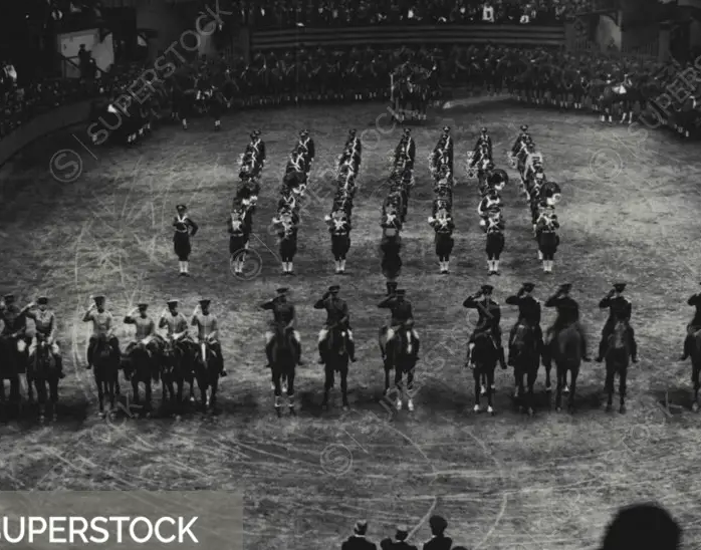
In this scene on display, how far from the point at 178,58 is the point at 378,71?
34.9 feet

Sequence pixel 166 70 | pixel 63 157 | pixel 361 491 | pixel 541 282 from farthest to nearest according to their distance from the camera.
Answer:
pixel 166 70, pixel 63 157, pixel 541 282, pixel 361 491

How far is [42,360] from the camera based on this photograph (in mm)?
17094

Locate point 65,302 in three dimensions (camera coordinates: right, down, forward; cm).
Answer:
(-524, 51, 2262)

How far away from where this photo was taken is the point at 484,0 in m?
49.1

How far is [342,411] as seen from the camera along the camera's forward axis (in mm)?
17511

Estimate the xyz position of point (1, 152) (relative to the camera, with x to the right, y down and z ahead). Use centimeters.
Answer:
(-946, -334, 3336)

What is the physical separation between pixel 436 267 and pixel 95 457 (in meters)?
9.42

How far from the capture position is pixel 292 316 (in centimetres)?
1697

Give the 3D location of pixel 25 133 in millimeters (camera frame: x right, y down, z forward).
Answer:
(-9432, -4103, 35702)

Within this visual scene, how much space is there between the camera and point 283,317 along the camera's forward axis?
16.9 metres

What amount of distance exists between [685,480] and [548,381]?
3027 millimetres

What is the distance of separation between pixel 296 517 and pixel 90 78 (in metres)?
30.7

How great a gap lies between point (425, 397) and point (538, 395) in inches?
66.5

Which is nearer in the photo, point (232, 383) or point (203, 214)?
point (232, 383)

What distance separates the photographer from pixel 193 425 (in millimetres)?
17257

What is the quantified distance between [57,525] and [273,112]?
26672 millimetres

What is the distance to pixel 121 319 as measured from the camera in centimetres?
2148

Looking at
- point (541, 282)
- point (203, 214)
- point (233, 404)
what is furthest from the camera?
point (203, 214)

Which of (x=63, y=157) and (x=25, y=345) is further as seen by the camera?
(x=63, y=157)

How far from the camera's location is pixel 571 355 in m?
16.8

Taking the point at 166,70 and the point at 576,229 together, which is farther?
the point at 166,70

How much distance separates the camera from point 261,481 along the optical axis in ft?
51.1
